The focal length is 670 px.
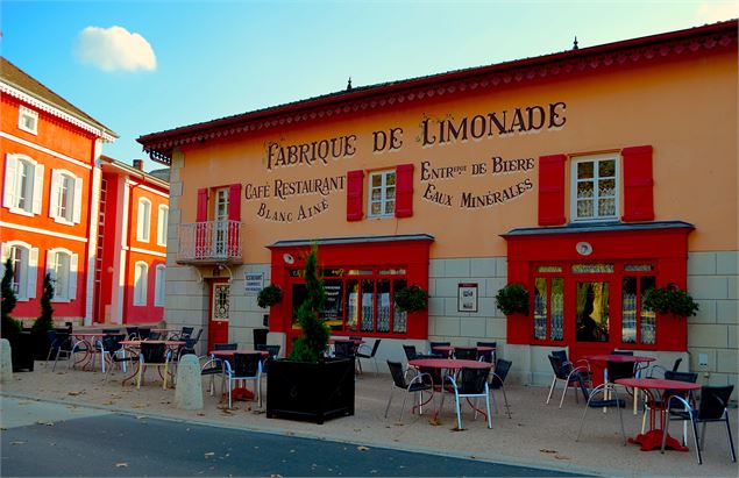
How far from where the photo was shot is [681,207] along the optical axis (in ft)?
40.4

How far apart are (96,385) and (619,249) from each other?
10002mm

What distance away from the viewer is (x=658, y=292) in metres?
11.8

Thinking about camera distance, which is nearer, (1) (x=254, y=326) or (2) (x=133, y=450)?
(2) (x=133, y=450)

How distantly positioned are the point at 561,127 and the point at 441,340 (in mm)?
5089

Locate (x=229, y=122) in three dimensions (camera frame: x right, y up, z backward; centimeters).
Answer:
(-373, 311, -1800)

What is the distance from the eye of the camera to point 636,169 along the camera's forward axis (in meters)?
12.7

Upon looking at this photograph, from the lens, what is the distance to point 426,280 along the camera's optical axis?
14758mm

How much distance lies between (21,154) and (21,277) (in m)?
4.34

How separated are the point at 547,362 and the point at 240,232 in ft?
29.2

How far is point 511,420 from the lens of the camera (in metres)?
9.48

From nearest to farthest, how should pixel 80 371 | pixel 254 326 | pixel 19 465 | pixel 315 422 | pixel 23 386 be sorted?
pixel 19 465
pixel 315 422
pixel 23 386
pixel 80 371
pixel 254 326

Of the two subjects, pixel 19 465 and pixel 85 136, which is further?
pixel 85 136

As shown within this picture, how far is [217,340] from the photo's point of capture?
735 inches

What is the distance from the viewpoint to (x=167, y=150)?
65.9ft

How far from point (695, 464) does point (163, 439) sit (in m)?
5.86

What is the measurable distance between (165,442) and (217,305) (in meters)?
11.4

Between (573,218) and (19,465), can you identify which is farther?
(573,218)

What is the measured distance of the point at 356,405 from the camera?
10.5m

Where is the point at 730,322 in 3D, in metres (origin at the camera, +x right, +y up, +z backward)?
(6.27, -1.46, -11.72)

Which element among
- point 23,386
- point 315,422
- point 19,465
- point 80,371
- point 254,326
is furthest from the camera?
point 254,326

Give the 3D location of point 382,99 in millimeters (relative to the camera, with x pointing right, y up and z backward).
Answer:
(295, 3216, -15531)

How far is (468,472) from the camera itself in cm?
652
